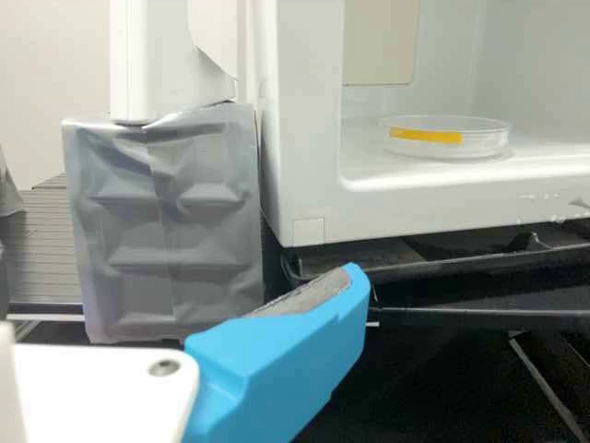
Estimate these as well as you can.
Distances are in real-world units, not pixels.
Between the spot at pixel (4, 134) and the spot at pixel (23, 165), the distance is 7.2cm.
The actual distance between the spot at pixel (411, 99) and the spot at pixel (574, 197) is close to 27.2cm.
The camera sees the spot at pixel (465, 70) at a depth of 49.1cm.
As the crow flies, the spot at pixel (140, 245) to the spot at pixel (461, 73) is 43.5cm.
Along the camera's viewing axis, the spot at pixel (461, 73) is 49.2cm out.
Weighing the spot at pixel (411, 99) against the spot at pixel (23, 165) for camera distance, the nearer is the spot at pixel (411, 99).
